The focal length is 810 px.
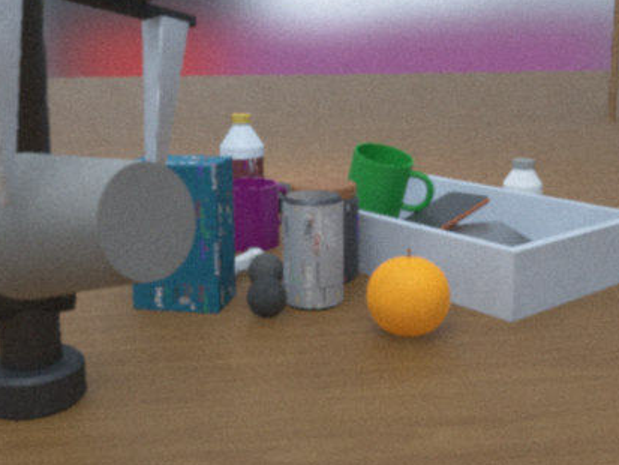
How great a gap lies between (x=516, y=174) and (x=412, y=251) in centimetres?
29.2

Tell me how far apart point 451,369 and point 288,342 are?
0.534ft

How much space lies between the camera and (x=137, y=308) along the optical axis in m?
0.895

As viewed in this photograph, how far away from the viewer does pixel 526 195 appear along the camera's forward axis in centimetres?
110.4

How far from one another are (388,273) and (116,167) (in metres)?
0.471

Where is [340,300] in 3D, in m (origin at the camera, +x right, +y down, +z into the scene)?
(0.035, 0.074, 0.896)

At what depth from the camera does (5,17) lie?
1.143 feet

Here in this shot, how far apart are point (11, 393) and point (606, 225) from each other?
25.75 inches

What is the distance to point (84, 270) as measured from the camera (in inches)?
13.83

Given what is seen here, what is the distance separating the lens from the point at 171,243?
1.186 ft

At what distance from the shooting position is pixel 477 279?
0.871m

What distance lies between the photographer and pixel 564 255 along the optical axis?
882 mm

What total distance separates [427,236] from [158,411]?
38.9 centimetres

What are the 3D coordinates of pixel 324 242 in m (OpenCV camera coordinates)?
(0.016, 0.010, 0.862)

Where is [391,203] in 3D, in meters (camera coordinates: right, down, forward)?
(0.108, -0.038, 1.057)

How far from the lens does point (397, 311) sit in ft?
2.536

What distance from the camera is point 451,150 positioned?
201.9 centimetres
